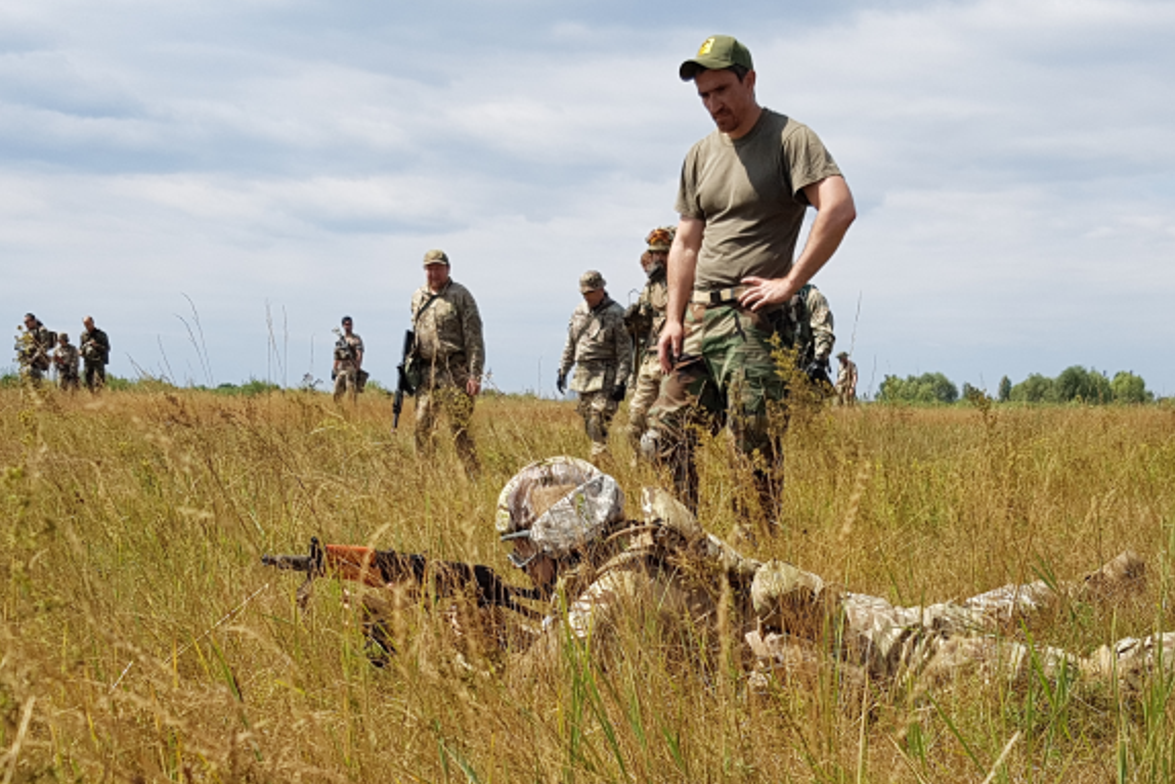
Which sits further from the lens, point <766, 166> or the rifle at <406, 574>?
point <766, 166>
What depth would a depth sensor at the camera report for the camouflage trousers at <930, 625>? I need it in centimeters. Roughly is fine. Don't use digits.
two hundred ninety-six centimetres
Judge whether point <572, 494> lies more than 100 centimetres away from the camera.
yes
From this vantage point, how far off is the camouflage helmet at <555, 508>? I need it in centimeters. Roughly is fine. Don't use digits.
three hundred twenty-two centimetres
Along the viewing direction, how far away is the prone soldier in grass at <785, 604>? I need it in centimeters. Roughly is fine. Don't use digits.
two hundred eighty-four centimetres
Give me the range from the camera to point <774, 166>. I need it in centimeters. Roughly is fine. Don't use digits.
four hundred forty-four centimetres
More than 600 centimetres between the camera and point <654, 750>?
no
